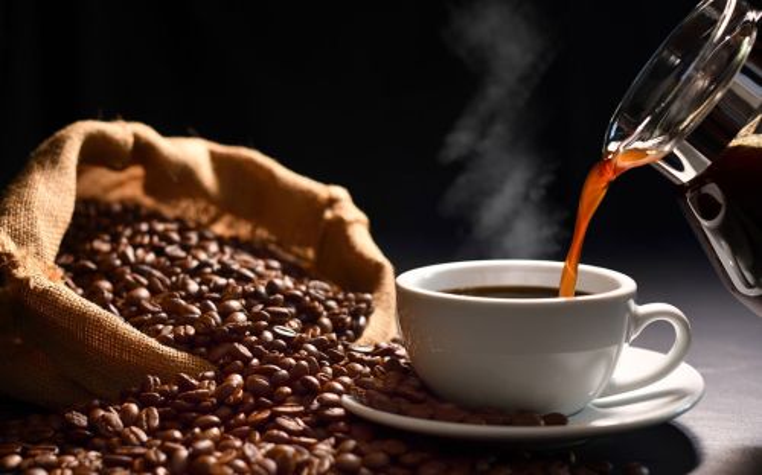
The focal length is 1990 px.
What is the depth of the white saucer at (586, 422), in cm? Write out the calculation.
Edges: (381, 425), (696, 370)
Physical span: about 12.3 cm
Apparent span = sqrt((696 - 381)^2 + (425 - 370)^2) = 320 px
Depth = focal length * physical span / apparent span = 1990 * 12.3 / 320 = 76.5 cm
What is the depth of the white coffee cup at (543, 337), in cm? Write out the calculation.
Edges: (397, 317), (691, 341)
Physical span: about 11.3 cm
Apparent span = sqrt((691 - 397)^2 + (341 - 317)^2) = 295 px
Depth = focal length * physical span / apparent span = 1990 * 11.3 / 295 = 76.2 cm
